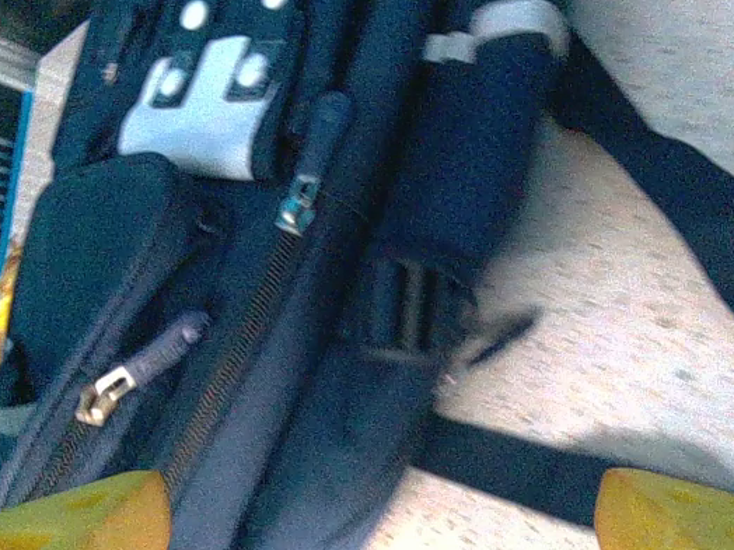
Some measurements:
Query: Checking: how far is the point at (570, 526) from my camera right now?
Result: 182 millimetres
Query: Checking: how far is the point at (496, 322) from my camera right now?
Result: 215 millimetres
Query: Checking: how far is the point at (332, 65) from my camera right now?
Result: 190 millimetres
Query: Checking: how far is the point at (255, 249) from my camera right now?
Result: 178 millimetres
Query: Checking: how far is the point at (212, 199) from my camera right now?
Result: 195 millimetres
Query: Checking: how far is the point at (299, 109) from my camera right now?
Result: 190 millimetres
